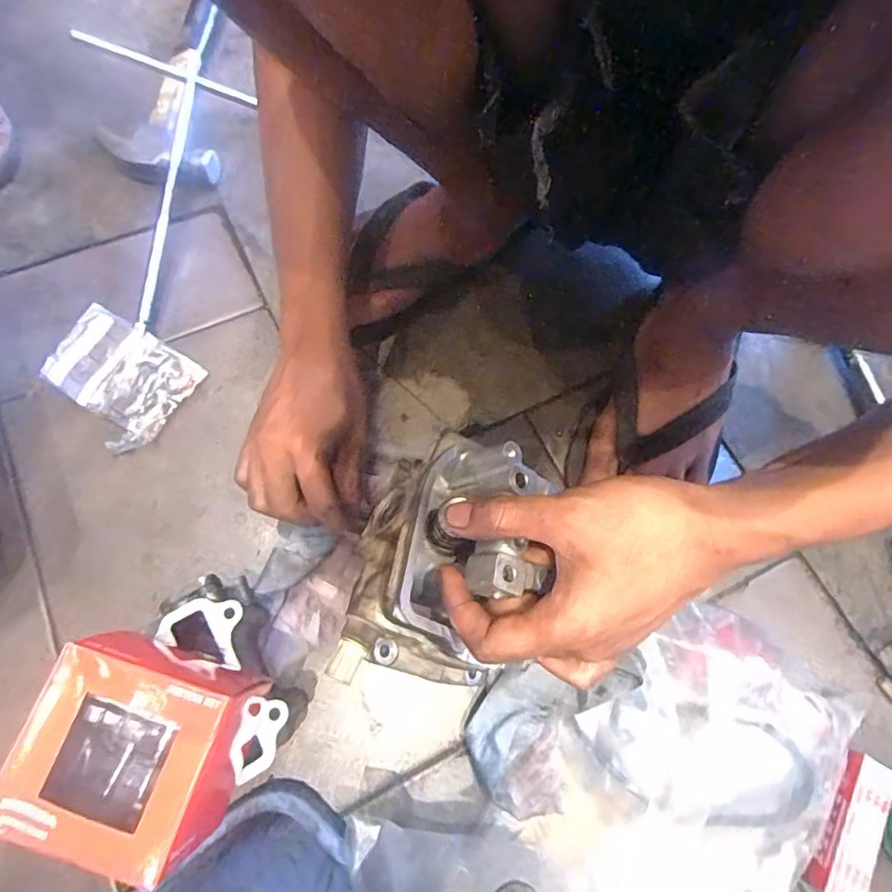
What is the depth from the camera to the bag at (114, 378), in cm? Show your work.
Edges: (61, 341), (165, 424)
True span across the line of sight: about 11.2 cm
Span in pixels = sqrt((165 - 61)^2 + (424 - 341)^2) = 133 px
Focal length: about 530 px
Distance from the camera = focal length * true span / span in pixels = 530 * 11.2 / 133 = 44.6 cm
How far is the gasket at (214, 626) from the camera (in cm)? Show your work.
Edges: (154, 634), (232, 634)
True span across the line of sight: about 4.5 cm
Span in pixels = 232 - 154 = 78 px
Distance from the camera = focal length * true span / span in pixels = 530 * 4.5 / 78 = 30.6 cm
